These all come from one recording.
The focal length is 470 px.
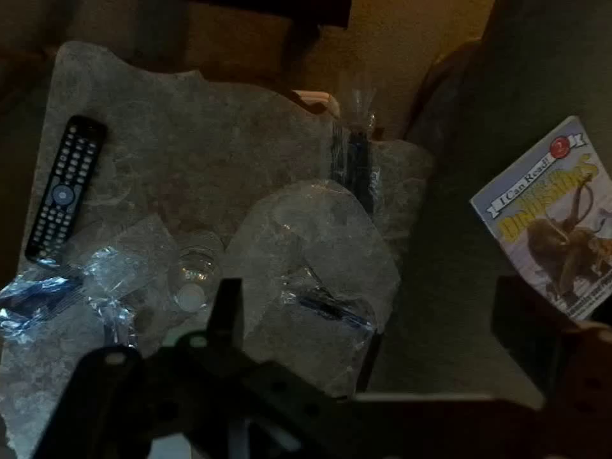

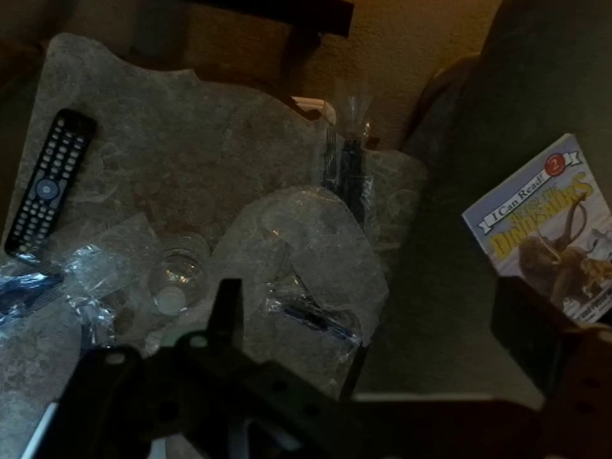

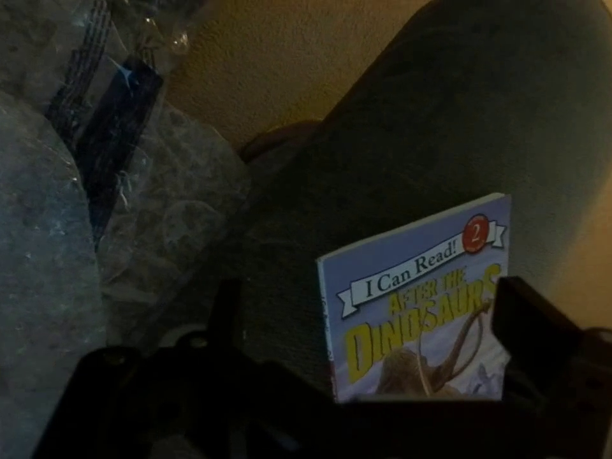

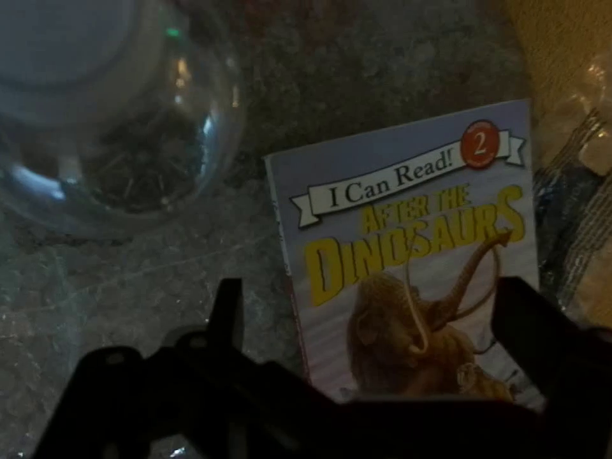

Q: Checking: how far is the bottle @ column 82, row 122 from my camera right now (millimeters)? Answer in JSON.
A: {"estimate_mm": 65}
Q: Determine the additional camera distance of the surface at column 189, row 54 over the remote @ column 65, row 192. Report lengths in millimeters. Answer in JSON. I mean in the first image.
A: {"estimate_mm": 534}
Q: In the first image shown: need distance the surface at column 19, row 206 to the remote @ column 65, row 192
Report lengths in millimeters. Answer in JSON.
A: {"estimate_mm": 678}
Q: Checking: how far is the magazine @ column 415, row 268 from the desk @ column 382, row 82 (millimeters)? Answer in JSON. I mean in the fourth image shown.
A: {"estimate_mm": 110}
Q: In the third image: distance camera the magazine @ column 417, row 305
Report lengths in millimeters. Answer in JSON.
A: {"estimate_mm": 285}
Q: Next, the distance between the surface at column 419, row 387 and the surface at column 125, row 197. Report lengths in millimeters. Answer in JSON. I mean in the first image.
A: {"estimate_mm": 481}
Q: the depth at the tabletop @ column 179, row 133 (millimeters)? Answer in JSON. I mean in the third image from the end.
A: {"estimate_mm": 617}
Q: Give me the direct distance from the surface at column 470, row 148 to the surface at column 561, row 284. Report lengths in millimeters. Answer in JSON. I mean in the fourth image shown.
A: {"estimate_mm": 113}
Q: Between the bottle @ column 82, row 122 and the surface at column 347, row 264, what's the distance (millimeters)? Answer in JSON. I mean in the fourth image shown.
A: {"estimate_mm": 185}
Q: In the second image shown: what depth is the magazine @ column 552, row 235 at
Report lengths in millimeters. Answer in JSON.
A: {"estimate_mm": 566}
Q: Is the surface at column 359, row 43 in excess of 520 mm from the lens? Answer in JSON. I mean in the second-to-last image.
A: {"estimate": true}
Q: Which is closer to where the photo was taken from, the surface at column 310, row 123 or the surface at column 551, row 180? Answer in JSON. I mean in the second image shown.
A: {"estimate": "surface at column 551, row 180"}
